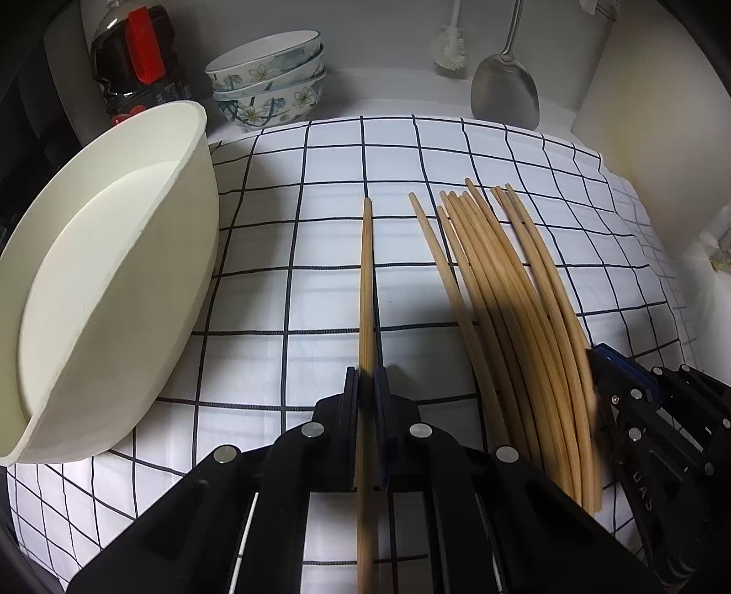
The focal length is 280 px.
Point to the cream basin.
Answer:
(105,293)

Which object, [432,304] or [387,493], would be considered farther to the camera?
[432,304]

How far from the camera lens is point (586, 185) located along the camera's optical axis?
210 millimetres

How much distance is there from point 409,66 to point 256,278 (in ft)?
1.060

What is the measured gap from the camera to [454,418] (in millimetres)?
120

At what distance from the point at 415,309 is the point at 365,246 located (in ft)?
0.160

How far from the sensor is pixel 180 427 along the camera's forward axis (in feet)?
0.365

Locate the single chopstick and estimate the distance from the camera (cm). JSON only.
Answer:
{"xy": [367, 283], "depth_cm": 15.1}

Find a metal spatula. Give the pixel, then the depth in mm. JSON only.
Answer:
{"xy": [505, 92], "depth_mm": 204}

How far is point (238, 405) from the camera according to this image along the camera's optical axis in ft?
0.393

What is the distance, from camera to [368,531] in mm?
93

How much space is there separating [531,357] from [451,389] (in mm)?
49

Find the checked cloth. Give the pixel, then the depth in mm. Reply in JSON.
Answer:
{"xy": [293, 229], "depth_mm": 172}

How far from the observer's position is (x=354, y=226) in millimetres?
173

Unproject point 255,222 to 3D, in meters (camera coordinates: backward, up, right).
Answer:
(-0.174, 0.057, -0.075)

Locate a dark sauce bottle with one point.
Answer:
[137, 60]

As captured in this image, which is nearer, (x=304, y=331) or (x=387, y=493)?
(x=387, y=493)

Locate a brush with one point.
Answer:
(450,46)

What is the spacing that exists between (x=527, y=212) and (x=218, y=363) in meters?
0.231

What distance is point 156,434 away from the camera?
0.107 meters

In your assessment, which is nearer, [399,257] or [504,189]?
[399,257]

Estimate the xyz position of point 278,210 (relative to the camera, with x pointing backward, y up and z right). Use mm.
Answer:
(-180, 66, -60)

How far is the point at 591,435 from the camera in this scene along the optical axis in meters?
0.105
